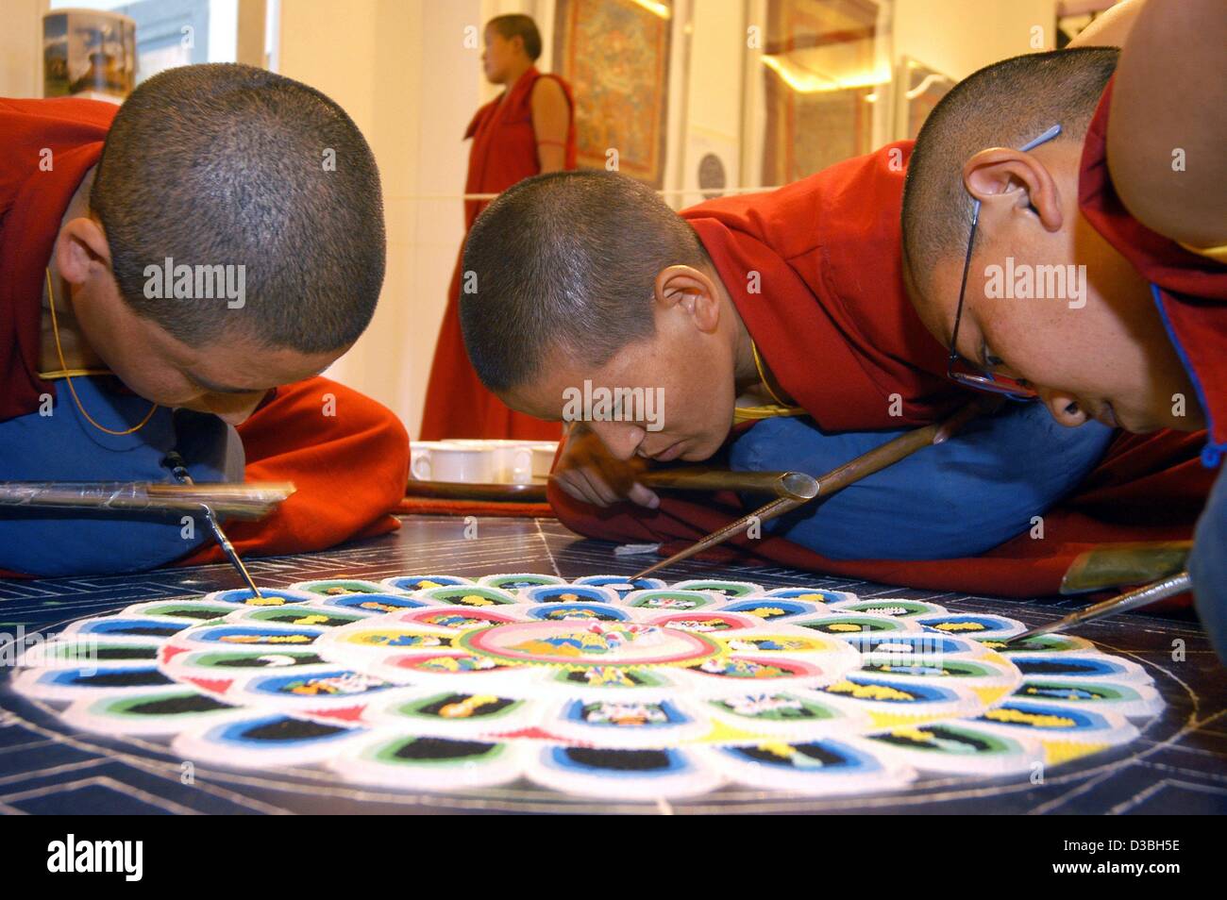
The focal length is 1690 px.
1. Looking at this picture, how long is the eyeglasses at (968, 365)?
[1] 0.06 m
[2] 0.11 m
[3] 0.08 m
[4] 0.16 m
4
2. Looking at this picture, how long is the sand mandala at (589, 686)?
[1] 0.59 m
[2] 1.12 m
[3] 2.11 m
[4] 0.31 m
1
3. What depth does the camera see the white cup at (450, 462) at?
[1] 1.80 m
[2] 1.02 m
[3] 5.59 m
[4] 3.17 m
1
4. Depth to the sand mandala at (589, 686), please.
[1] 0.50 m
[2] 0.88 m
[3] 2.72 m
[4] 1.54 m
2
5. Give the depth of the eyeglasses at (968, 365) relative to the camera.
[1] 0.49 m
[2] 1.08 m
2
